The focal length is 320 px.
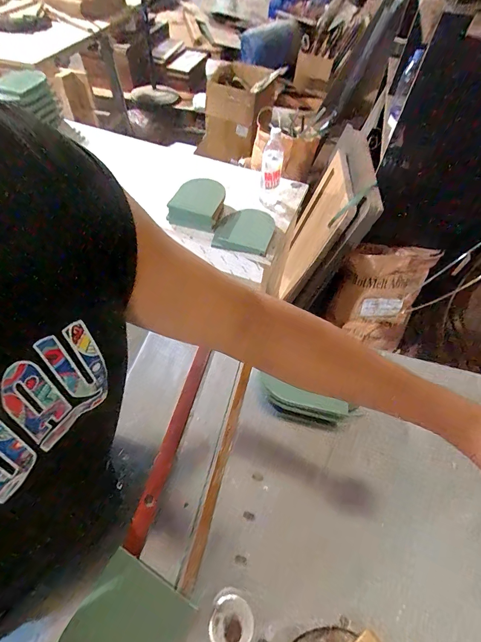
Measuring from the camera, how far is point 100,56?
7.218 ft

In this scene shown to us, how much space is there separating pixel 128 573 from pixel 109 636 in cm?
6.9

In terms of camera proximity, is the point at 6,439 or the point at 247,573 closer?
the point at 6,439

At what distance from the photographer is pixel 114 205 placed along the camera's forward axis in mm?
244

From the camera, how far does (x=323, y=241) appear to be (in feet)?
5.127

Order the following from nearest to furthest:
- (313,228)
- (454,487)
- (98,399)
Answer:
1. (98,399)
2. (454,487)
3. (313,228)

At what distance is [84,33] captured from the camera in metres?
1.737

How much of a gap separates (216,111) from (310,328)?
2.498 meters

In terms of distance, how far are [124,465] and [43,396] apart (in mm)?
376

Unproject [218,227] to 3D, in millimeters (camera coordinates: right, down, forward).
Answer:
(-68, -289, 1008)

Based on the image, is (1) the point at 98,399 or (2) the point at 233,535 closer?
(1) the point at 98,399

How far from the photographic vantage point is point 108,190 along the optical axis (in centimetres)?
24.0

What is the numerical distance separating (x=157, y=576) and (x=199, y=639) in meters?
0.098

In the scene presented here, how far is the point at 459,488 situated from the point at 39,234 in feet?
2.261

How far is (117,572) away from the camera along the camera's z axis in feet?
1.614

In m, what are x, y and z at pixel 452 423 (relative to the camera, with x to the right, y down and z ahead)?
(0.226, 0.109, 0.346)

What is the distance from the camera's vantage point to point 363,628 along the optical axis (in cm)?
46.6

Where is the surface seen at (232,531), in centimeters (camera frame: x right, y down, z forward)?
(-1.3, 34.4, 53.1)

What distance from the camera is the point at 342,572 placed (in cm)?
50.3

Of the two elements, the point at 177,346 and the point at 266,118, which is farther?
the point at 266,118

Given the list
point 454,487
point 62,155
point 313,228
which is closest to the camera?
point 62,155

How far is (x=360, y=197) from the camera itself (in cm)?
119.0

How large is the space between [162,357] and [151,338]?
0.047 metres
